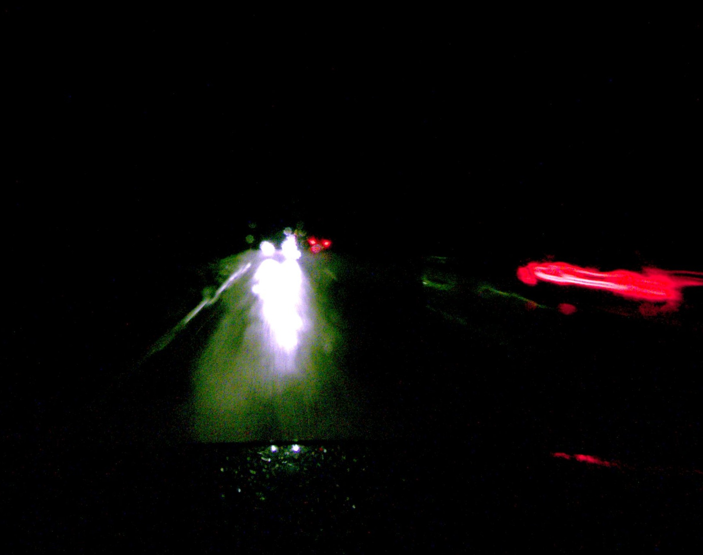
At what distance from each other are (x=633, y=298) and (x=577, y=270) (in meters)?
0.67

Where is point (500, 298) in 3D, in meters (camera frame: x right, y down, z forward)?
(1.91, 0.25, 5.85)

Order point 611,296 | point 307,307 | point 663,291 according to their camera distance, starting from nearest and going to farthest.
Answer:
point 663,291 < point 611,296 < point 307,307

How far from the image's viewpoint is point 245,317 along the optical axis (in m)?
8.22

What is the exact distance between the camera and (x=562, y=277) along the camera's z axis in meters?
5.01

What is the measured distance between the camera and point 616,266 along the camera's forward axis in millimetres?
4366

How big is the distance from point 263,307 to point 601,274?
22.0ft

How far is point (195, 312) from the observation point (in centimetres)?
786

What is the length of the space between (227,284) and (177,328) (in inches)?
256

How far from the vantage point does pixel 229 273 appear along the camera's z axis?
49.8 ft

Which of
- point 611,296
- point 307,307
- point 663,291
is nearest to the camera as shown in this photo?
point 663,291

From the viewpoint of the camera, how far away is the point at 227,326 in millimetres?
7348

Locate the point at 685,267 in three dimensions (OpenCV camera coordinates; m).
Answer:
(2.50, -0.09, 3.61)

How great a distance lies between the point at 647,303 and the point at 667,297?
5.5 inches

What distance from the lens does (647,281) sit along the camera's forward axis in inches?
151

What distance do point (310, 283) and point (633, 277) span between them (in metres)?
10.6

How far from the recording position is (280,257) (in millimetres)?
27976

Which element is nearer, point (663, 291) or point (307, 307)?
point (663, 291)

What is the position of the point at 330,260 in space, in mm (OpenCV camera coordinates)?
(-1594, -1146, 26682)

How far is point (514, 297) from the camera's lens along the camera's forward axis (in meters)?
5.63

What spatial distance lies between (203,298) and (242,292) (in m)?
2.15

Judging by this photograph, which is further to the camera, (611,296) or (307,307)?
(307,307)
